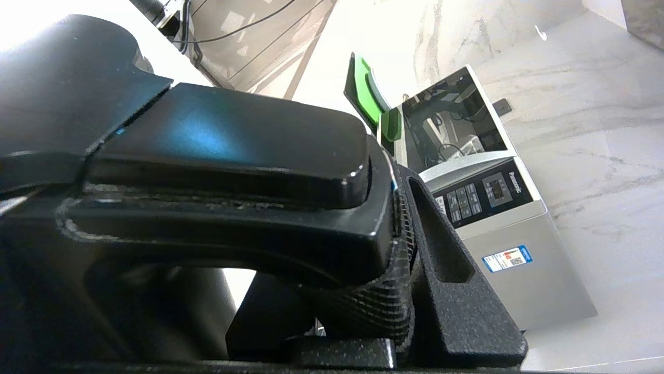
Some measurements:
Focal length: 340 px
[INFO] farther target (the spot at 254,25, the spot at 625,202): The spot at 254,25
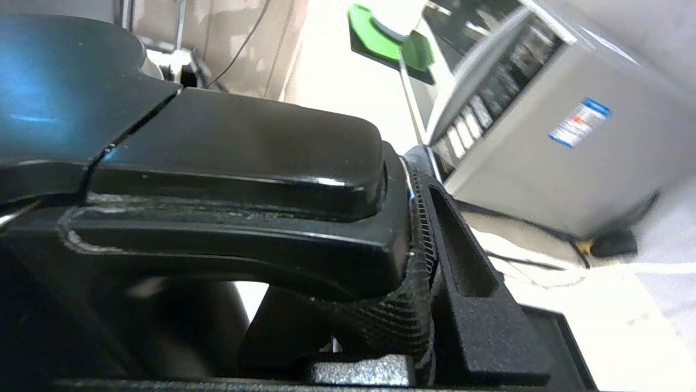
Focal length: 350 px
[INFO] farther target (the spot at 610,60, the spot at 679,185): The spot at 679,185
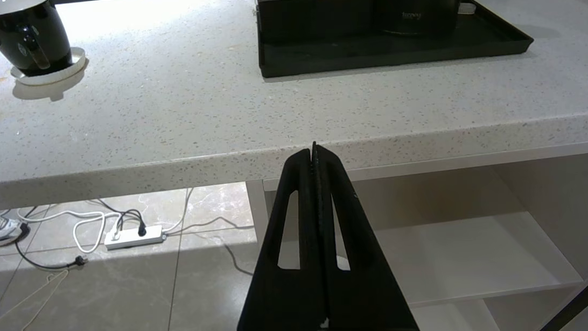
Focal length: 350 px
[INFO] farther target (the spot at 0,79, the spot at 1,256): The spot at 1,256
